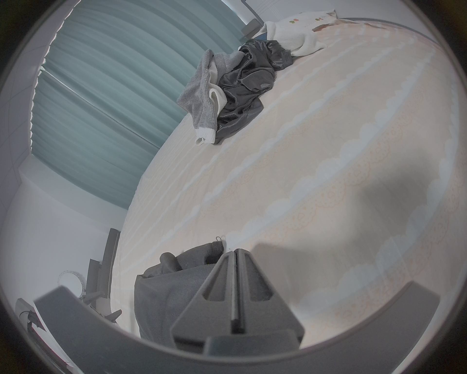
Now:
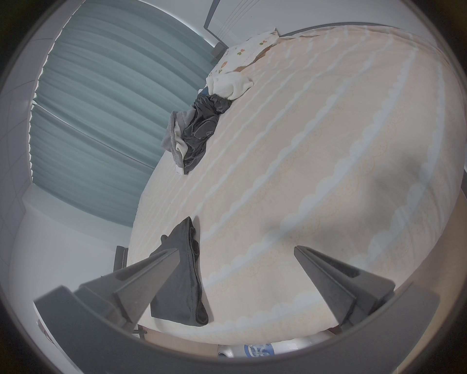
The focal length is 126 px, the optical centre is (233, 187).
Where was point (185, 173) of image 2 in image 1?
[217, 141]
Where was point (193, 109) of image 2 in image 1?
[241, 53]
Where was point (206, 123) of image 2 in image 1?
[261, 72]
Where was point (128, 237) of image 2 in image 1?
[122, 222]
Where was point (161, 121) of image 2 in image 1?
[174, 96]
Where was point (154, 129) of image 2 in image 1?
[165, 103]
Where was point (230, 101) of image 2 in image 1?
[294, 58]
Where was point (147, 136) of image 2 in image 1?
[156, 111]
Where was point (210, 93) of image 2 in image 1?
[269, 38]
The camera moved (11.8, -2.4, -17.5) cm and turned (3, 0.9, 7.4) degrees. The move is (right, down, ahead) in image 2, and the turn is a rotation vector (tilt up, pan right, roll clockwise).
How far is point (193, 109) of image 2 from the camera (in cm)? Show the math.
Match in image 1: (241, 53)
Lens distortion: too large to triangulate
Estimated depth ≈ 39.6 cm
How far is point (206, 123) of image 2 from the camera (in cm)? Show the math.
Match in image 1: (261, 72)
Lens distortion: too large to triangulate
Estimated depth ≈ 39.9 cm
